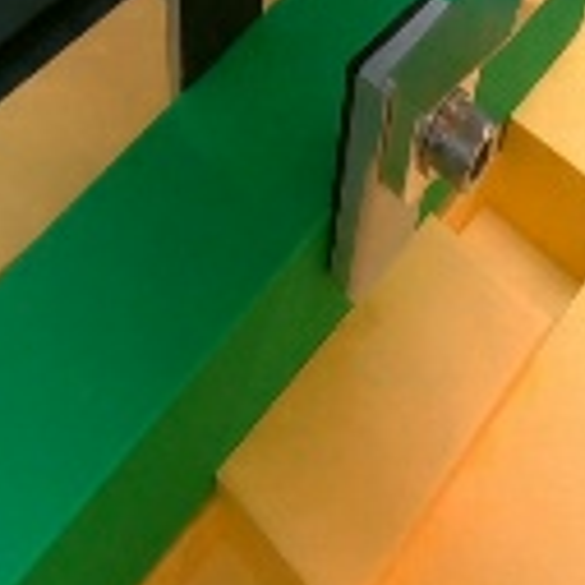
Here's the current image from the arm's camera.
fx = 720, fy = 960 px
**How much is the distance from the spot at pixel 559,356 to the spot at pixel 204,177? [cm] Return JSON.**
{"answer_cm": 8.8}

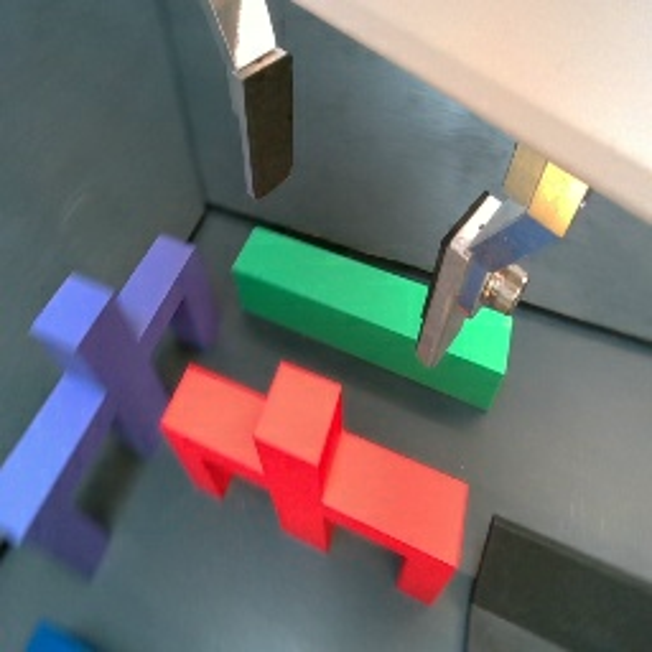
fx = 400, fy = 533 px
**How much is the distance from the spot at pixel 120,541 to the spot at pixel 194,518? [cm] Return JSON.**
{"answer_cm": 4.7}

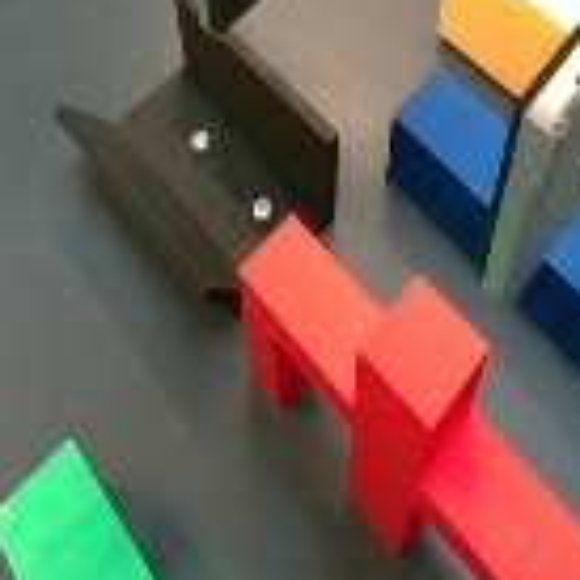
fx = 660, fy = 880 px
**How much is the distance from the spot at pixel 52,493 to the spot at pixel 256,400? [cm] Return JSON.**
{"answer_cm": 9.4}

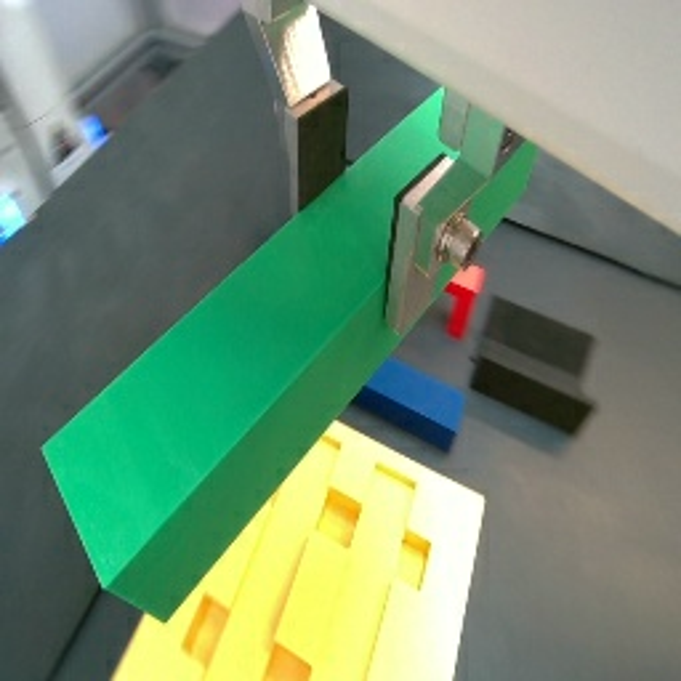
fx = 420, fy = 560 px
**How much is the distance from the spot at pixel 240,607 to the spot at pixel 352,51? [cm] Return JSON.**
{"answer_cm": 60.0}

